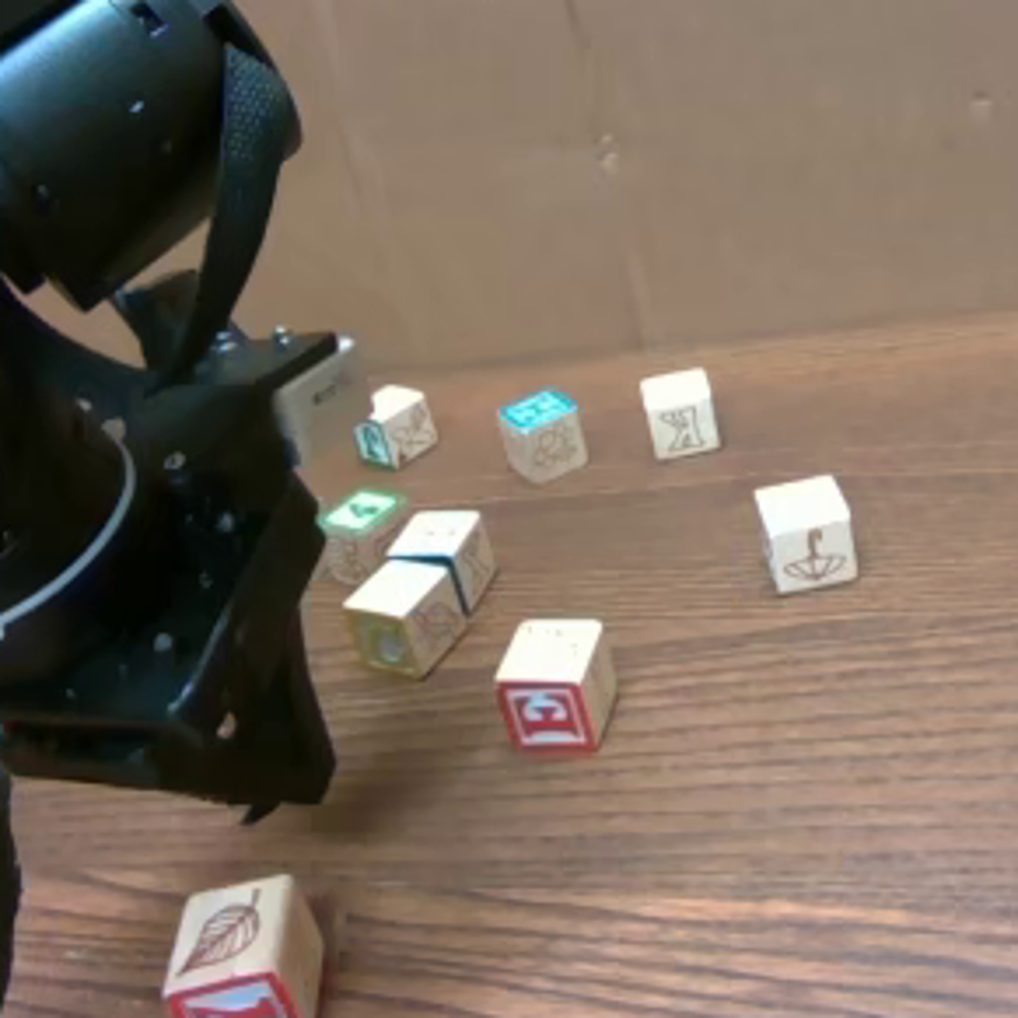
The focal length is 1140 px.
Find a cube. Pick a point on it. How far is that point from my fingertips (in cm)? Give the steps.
Where the fingertips would meet: at (606, 811), depth ≈ 9.5 cm
Cube: at (250, 942), depth ≈ 28.7 cm
Forward = object depth - fingertip depth = 28.7 - 9.5 = 19.2 cm
Right of the fingertips ≈ -9.1 cm
Down from the fingertips ≈ 10.5 cm
Total distance = √(forward² + right² + down²) = √(19.2² + (-9.1)² + 10.5²) = 23.7 cm
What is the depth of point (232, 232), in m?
0.227
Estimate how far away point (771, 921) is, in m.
0.297
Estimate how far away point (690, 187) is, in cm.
61.2
